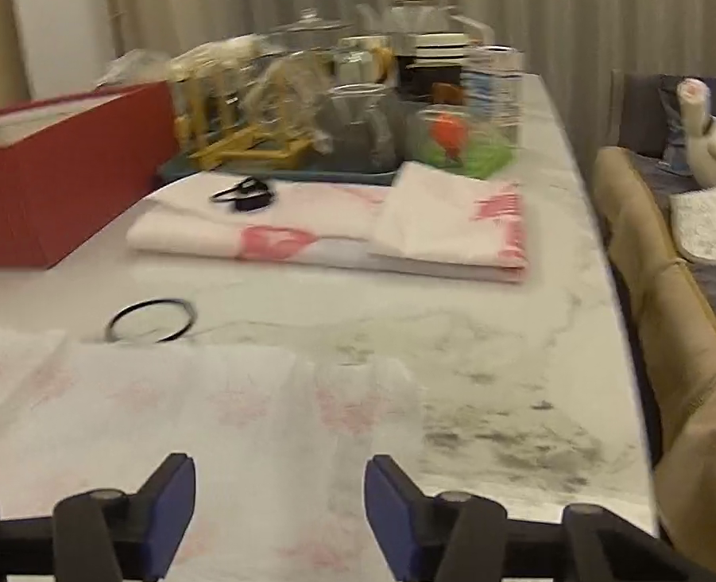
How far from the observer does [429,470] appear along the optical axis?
0.229 meters

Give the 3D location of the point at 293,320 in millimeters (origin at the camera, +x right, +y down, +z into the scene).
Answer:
(-36, 16, 334)

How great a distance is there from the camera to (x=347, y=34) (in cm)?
107.6

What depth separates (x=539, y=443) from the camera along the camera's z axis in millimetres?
239

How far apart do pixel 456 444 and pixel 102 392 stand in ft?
0.576

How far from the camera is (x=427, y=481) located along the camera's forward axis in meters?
0.223

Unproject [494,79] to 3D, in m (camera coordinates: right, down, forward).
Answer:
(0.152, -0.229, 0.604)

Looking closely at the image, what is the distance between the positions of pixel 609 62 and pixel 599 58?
39mm

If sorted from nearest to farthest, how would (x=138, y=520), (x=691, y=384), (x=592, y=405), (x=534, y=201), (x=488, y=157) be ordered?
1. (x=138, y=520)
2. (x=592, y=405)
3. (x=534, y=201)
4. (x=488, y=157)
5. (x=691, y=384)

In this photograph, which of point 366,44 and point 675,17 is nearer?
point 366,44

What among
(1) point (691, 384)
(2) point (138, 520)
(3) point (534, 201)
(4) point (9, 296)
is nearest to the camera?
(2) point (138, 520)

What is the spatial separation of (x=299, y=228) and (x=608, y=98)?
6.564ft

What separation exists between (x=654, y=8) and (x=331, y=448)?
2.206m

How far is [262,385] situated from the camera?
28.2 cm

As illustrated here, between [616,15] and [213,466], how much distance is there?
2207mm

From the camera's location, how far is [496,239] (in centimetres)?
37.4

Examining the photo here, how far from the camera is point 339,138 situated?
54.9cm

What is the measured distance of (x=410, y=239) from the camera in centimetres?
38.0

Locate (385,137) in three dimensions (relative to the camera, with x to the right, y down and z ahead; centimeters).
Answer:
(2.7, -13.9, 52.9)

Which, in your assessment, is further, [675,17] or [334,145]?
[675,17]

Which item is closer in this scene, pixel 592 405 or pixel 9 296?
pixel 592 405

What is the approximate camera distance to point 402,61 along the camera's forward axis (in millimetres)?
925

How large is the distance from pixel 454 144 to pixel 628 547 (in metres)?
0.489
